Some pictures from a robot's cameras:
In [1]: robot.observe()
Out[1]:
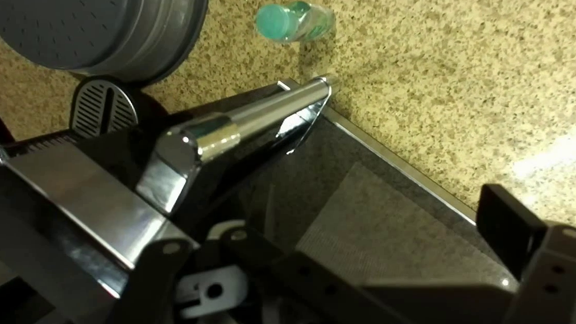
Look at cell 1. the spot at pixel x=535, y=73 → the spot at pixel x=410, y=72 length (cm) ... 10.2
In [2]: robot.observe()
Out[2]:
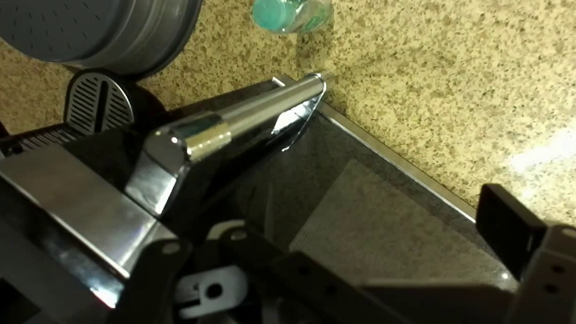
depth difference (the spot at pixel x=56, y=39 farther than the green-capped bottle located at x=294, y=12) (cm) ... 10.8
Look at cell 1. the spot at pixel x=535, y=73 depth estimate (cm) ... 31.0
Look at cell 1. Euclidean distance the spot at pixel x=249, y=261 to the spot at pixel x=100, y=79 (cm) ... 38.1
